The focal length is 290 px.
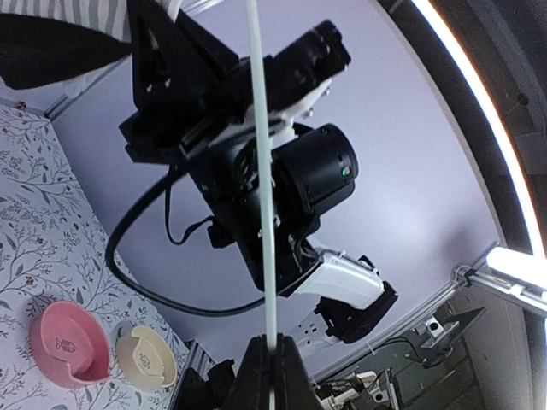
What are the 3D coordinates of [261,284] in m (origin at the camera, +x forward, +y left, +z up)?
(0.261, 0.008, -0.076)

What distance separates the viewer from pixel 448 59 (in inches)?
72.81

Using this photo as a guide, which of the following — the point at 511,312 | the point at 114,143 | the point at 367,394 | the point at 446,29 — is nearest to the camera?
the point at 114,143

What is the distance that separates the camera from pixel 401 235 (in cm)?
71.7

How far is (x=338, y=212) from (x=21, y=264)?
664 mm

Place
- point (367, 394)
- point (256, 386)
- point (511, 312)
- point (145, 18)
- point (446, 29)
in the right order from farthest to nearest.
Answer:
1. point (511, 312)
2. point (446, 29)
3. point (367, 394)
4. point (145, 18)
5. point (256, 386)

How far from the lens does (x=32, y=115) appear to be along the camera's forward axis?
521 millimetres

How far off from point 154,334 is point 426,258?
70.8 centimetres

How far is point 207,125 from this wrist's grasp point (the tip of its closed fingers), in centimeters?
12.3

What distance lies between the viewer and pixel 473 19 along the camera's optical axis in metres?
1.573

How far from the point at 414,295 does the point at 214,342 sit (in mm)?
567

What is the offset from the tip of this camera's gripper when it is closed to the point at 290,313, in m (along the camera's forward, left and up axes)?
(0.610, -0.048, -0.236)

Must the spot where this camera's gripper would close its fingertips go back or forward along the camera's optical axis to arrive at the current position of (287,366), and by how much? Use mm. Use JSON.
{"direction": "back", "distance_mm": 22}

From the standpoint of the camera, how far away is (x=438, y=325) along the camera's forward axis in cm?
68.6

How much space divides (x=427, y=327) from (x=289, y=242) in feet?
2.269

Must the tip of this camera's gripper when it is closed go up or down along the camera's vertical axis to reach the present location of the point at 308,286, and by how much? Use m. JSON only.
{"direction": "down", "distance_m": 0.044}

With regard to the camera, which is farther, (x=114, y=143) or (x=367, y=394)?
(x=367, y=394)

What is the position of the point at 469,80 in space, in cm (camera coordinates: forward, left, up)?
(155.5, -135.5, 82.0)

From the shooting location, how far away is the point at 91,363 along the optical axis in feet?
1.093

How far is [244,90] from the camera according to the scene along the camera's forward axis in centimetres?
16.2

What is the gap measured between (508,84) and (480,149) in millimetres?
627

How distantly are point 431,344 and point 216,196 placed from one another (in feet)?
2.488

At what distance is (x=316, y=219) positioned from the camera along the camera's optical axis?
26.2cm

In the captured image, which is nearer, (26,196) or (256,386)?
(256,386)

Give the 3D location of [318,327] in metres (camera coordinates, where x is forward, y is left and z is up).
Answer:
(0.447, -0.078, -0.209)

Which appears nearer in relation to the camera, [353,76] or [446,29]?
[353,76]

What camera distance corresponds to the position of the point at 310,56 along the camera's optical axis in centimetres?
10.8
